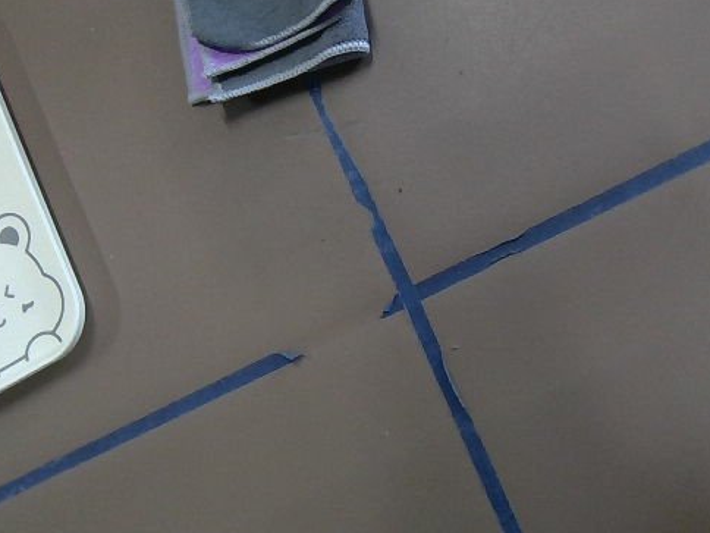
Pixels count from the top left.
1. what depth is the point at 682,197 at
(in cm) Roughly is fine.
It's about 34 cm away.
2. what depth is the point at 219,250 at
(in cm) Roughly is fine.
It's about 42 cm away.
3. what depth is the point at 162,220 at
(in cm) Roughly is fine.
It's about 44 cm away.
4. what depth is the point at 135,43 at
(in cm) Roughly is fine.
It's about 45 cm away.
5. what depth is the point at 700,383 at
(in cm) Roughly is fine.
It's about 34 cm away.
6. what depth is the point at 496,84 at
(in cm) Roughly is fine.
It's about 37 cm away.
